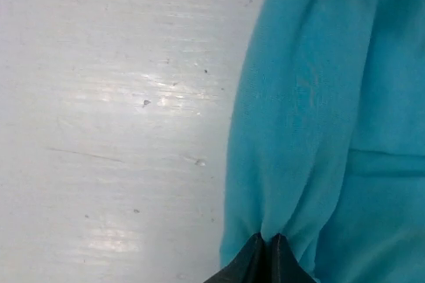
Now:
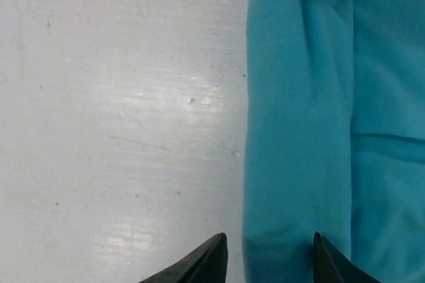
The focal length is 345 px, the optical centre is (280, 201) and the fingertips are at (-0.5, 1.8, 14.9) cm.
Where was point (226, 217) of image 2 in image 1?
[195, 235]
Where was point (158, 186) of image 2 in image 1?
[112, 204]
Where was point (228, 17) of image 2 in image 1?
[184, 2]
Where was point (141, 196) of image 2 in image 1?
[92, 217]
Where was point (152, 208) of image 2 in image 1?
[106, 229]
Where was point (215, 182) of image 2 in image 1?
[180, 197]
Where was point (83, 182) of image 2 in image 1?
[20, 202]
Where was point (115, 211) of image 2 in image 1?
[63, 235]
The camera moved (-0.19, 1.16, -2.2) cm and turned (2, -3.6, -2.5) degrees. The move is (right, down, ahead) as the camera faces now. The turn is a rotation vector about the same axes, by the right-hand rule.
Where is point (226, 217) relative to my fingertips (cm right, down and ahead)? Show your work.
In image 1: (195, 235)
Lens distortion: small
With the camera's turn undone = (195, 235) rotated by (-2, 3.6, 2.5) degrees = (216, 243)
Shift in y = 243 - 217 = 26 px
Pixels from centre = 243 - 201 = 42 px
Depth = (focal length * move down - pixels from centre * move ahead) / shift = (345 * 1.16 - 42 * (-2.2)) / 26 = (400.2 - (-92.4)) / 26 = 492.6 / 26 = 18.9 cm
Right of the camera = (x - centre x) * depth / focal length = (226 - 280) * 18.9 / 345 = -3.0 cm
Down from the camera = (y - centre y) * depth / focal length = (217 - 201) * 18.9 / 345 = 0.9 cm
Offset = (right, down, depth) - fingertips = (-3.0, 0.9, 18.9) - (-0.5, 1.8, 14.9) = (-2.5, -0.9, 4.0) cm
Between the fingers? no
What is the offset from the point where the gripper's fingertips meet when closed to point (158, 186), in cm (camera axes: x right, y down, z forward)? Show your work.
In image 1: (112, 204)
Lens distortion: small
With the camera's turn undone = (112, 204) rotated by (-2, 3.6, 2.5) degrees = (138, 209)
Shift in y = 209 - 186 = 23 px
Pixels from centre = 209 - 201 = 8 px
Depth = (focal length * move down - pixels from centre * move ahead) / shift = (345 * 1.16 - 8 * (-2.2)) / 23 = (400.2 - (-17.6)) / 23 = 417.8 / 23 = 18.2 cm
Right of the camera = (x - centre x) * depth / focal length = (158 - 280) * 18.2 / 345 = -6.4 cm
Down from the camera = (y - centre y) * depth / focal length = (186 - 201) * 18.2 / 345 = -0.8 cm
Offset = (right, down, depth) - fingertips = (-6.4, -0.8, 18.2) - (-0.5, 1.8, 14.9) = (-5.9, -2.6, 3.3) cm
Between the fingers? no
